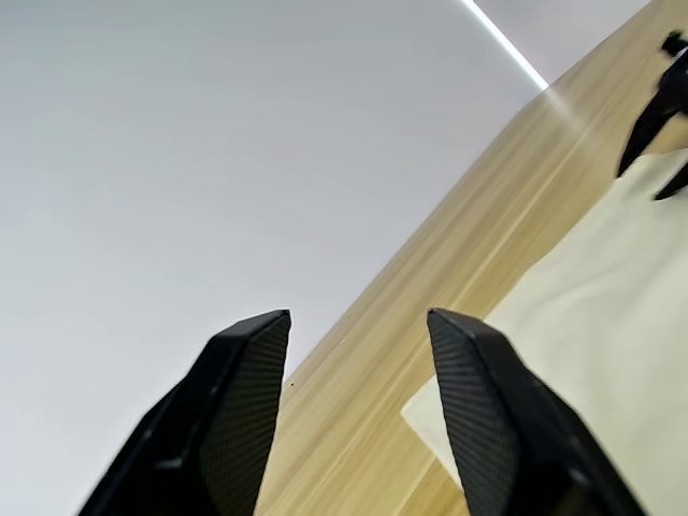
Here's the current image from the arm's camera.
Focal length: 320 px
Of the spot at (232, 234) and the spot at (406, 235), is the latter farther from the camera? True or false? true
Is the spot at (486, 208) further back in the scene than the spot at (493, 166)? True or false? false
